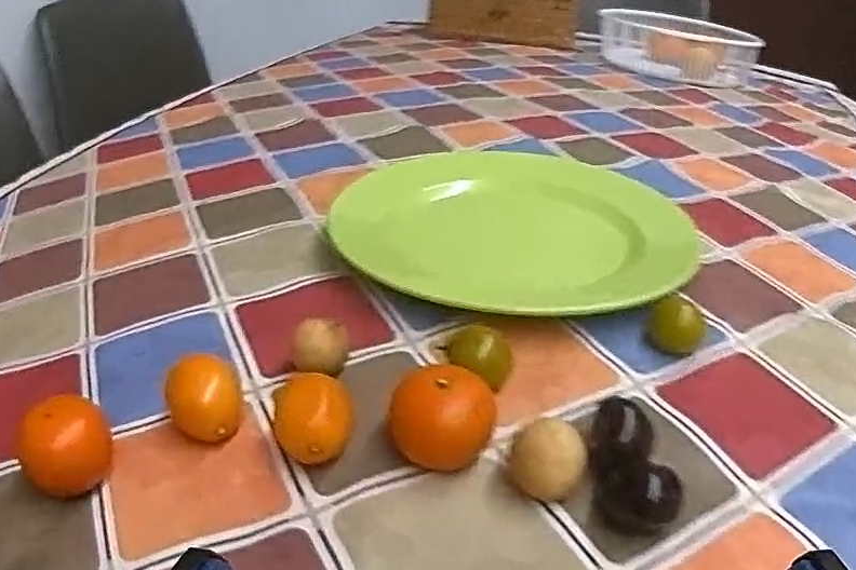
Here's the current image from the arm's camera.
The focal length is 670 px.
- If the tan fruit at (x=550, y=457) were spun around to face directly away from the smaller orange at (x=310, y=408), which side of the picture would it be facing, right or left?
- right
- If I push the white basket at (x=646, y=42) from its right side, will it move toward the centre or away from the centre of the photo?
- toward the centre
